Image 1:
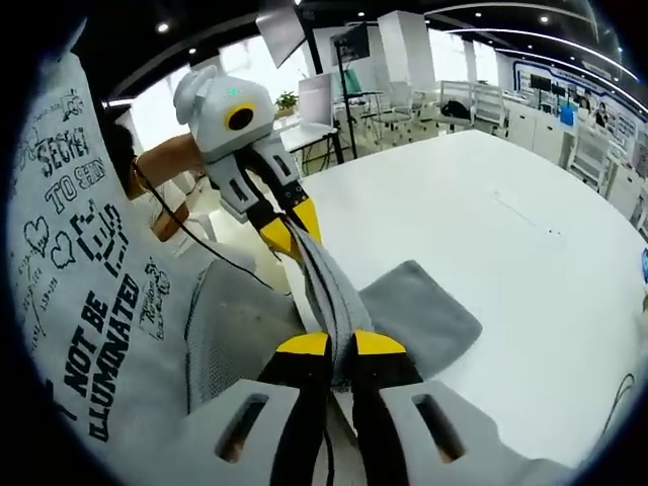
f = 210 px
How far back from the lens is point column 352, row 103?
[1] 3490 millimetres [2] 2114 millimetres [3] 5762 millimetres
[2] 2114 millimetres
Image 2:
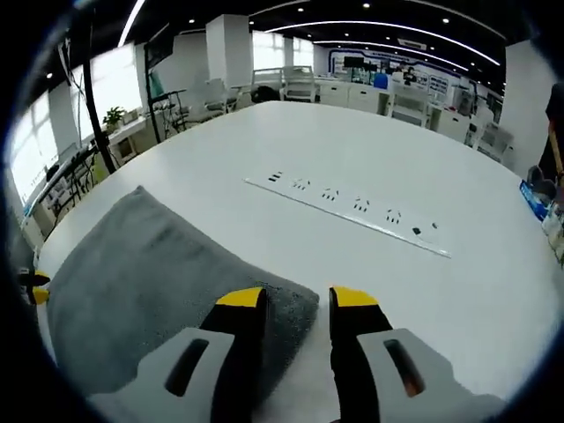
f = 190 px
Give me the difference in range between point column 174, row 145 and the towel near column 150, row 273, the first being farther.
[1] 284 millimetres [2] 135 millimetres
[1] 284 millimetres
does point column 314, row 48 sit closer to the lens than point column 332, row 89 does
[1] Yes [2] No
[2] No
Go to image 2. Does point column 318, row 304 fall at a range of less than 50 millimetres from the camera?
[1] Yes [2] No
[2] No
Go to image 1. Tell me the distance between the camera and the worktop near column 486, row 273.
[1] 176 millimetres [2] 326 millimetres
[2] 326 millimetres
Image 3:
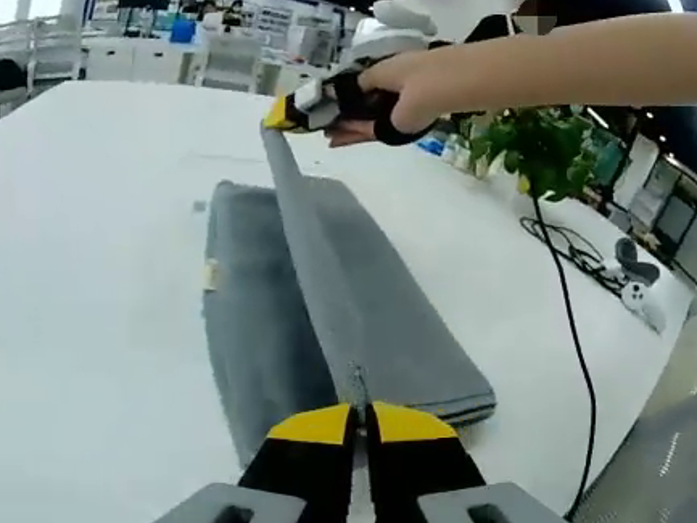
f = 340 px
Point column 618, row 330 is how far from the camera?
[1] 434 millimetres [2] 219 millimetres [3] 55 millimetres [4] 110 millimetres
[1] 434 millimetres
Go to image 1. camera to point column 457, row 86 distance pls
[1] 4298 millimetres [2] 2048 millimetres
[2] 2048 millimetres
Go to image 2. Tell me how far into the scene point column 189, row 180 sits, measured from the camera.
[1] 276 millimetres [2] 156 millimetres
[1] 276 millimetres
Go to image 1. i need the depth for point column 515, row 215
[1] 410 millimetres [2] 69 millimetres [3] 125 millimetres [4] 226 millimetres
[1] 410 millimetres
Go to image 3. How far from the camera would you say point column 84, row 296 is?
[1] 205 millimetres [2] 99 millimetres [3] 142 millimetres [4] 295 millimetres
[1] 205 millimetres
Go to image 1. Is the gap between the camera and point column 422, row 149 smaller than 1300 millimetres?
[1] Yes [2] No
[1] Yes
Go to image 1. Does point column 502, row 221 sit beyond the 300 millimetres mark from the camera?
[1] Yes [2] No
[1] Yes
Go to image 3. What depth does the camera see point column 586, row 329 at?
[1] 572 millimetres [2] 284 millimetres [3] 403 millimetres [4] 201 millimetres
[3] 403 millimetres
